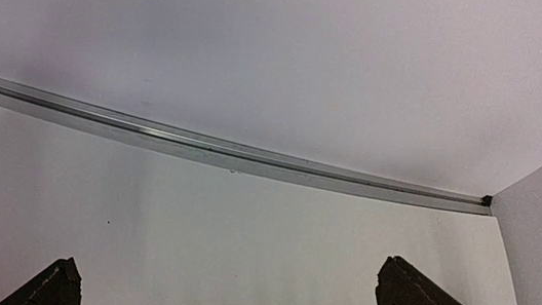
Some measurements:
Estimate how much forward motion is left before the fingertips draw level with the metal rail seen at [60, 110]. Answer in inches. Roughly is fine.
The metal rail seen at [60, 110] is 10 inches ahead.
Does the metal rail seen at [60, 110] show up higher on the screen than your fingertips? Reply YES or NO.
YES.
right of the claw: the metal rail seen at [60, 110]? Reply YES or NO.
NO
